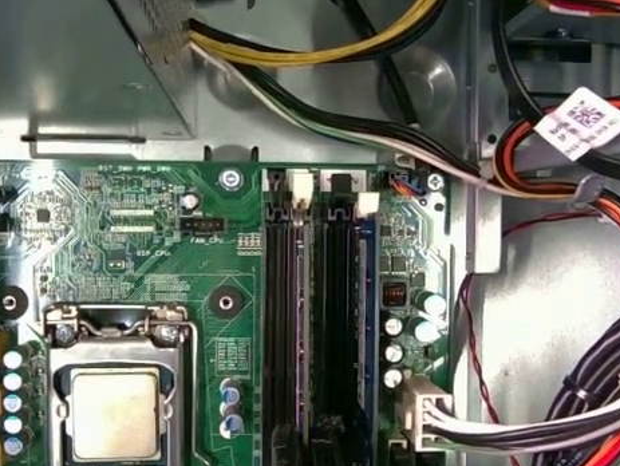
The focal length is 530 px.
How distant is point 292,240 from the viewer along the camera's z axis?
0.17 meters

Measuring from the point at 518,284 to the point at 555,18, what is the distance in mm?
97

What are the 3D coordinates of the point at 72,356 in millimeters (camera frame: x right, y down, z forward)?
(-81, 42, 174)

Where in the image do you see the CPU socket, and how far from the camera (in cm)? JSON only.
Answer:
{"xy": [118, 410], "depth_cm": 17.6}

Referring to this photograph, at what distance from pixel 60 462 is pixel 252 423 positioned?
6.7cm

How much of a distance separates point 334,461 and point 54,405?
10.7 centimetres

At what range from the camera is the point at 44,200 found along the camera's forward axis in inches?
6.99

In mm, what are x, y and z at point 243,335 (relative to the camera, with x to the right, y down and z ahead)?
(-24, 36, 186)

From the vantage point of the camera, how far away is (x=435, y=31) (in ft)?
0.67

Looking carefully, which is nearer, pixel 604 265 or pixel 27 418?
pixel 27 418

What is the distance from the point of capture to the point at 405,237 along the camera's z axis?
0.19 meters

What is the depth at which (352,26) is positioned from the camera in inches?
7.90

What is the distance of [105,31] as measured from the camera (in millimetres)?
82

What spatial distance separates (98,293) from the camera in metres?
0.18

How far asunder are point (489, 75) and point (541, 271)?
7.9 cm

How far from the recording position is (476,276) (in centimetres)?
20.8

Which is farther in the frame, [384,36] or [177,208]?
[177,208]
